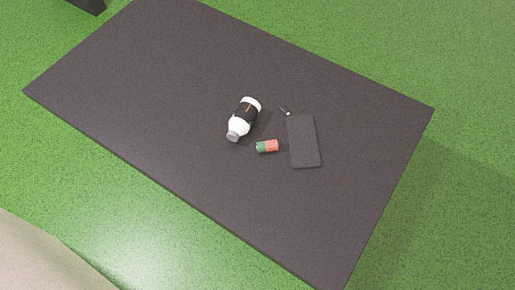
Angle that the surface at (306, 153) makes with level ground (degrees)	0 degrees
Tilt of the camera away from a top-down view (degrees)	30 degrees
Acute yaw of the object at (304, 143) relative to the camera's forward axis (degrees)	3 degrees
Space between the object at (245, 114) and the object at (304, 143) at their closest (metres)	0.07 m
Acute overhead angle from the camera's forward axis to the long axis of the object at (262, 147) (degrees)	83 degrees
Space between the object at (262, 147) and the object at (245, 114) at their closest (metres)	0.03 m
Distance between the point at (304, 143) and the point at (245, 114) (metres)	0.16 m
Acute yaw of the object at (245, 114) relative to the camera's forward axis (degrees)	27 degrees
